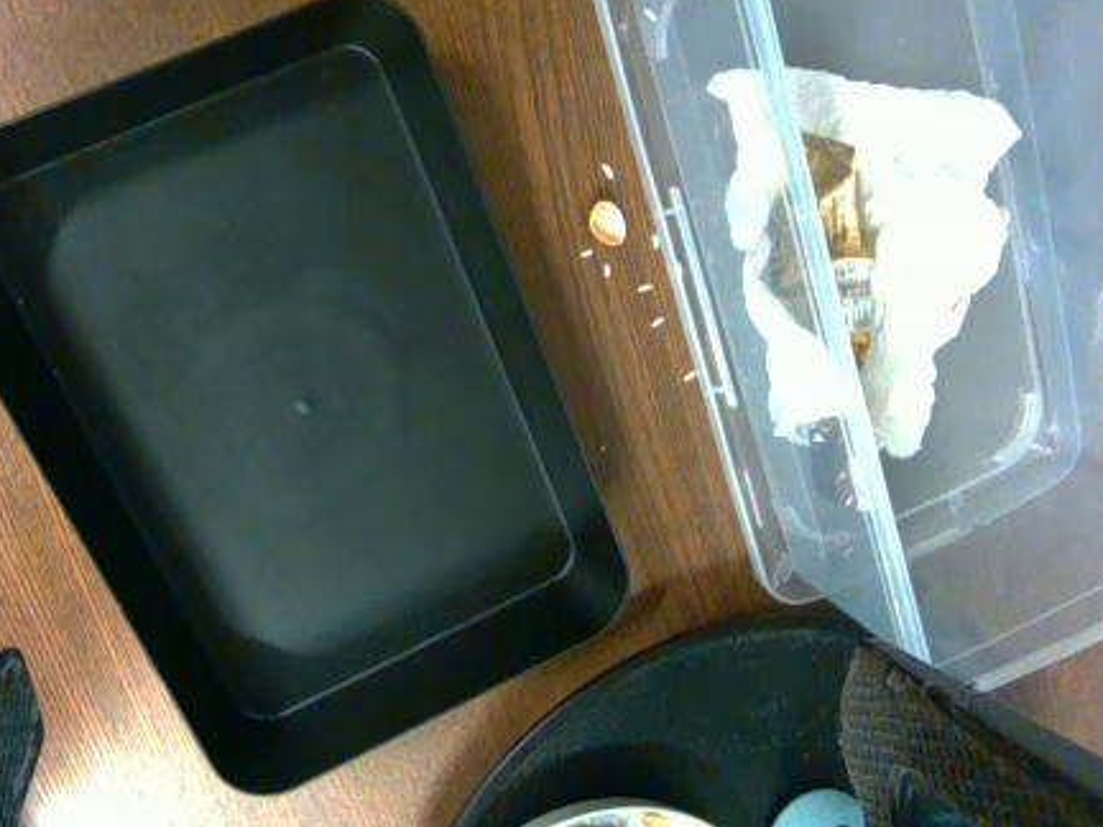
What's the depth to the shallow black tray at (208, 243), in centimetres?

Estimated at 32.8 centimetres.

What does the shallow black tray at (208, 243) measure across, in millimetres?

199 millimetres

